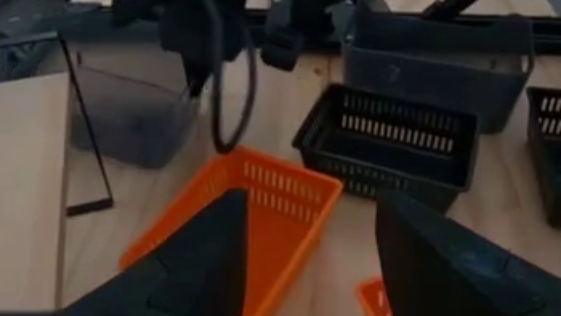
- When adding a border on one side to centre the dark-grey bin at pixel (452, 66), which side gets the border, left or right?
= right
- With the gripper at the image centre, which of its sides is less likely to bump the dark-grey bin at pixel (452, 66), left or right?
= left
